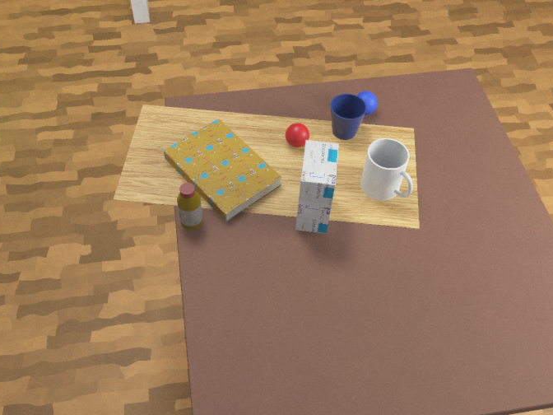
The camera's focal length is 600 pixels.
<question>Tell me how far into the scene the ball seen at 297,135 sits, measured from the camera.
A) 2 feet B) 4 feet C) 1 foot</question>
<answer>B)</answer>
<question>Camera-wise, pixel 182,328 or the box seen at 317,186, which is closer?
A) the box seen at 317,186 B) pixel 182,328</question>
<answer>A)</answer>
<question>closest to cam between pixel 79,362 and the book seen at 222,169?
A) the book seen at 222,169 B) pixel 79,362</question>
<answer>A)</answer>
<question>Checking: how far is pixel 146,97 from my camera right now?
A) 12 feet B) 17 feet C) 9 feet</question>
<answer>C)</answer>
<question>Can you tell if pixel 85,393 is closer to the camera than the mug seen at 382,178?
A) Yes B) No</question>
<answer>B)</answer>
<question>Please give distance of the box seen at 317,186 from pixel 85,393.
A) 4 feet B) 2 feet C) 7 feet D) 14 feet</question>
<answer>A)</answer>
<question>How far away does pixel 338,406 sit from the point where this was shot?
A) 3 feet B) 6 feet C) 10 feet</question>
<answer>A)</answer>
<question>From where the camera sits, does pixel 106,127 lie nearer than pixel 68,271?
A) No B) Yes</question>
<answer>A)</answer>
